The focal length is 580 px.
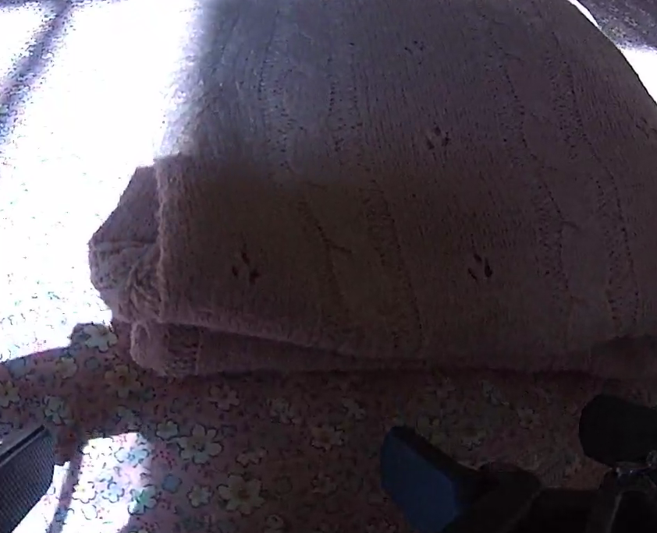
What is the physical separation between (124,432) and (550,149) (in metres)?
0.161

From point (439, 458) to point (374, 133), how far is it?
10.9 centimetres

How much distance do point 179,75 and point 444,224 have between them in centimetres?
9.4

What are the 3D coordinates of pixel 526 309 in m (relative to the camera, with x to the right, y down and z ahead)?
(0.059, 0.012, 0.167)

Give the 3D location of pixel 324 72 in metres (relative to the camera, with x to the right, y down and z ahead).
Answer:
(0.000, -0.068, 0.198)

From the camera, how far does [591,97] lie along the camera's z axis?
0.625 feet

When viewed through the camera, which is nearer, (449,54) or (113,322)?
(113,322)

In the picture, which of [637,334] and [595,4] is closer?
[637,334]

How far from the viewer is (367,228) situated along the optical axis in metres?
0.169

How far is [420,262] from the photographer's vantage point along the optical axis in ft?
0.551

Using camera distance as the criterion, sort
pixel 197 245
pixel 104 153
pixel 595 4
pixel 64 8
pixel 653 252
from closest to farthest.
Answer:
pixel 197 245 < pixel 653 252 < pixel 104 153 < pixel 64 8 < pixel 595 4

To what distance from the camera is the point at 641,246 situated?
167mm

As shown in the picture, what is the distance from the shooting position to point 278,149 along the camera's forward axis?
17.3 cm

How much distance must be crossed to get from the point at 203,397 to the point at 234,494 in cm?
3.2

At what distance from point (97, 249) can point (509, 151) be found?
13.1cm

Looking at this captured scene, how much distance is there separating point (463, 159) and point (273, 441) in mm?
105

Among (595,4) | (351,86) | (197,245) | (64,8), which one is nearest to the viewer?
(197,245)

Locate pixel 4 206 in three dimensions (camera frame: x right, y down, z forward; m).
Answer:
(-0.126, -0.025, 0.204)

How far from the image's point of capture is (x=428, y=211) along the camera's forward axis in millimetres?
176

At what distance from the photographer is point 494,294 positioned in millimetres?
167

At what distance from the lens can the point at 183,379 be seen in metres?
0.173

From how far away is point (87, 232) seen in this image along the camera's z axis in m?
0.202

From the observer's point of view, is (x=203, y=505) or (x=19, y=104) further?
(x=19, y=104)
